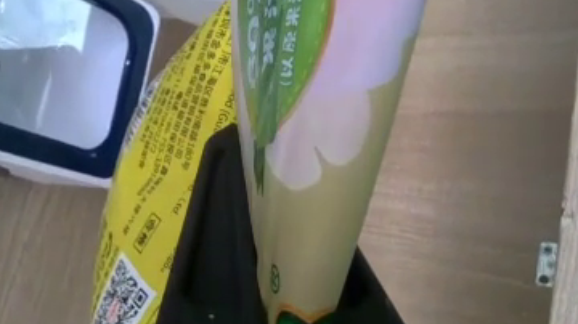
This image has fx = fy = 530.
Question: what depth is the surface at (175, 162) at
Options: 45.5 cm | 12.8 cm | 24.1 cm | 86.0 cm
Answer: 12.8 cm

Question: what depth is the surface at (105, 177) at
Options: 23.5 cm | 43.5 cm
Answer: 23.5 cm

Question: what depth is the surface at (148, 149) at
Options: 13.6 cm | 6.3 cm | 29.6 cm
Answer: 13.6 cm

Question: what depth is the surface at (187, 283) at
Options: 8.0 cm | 11.5 cm
Answer: 8.0 cm

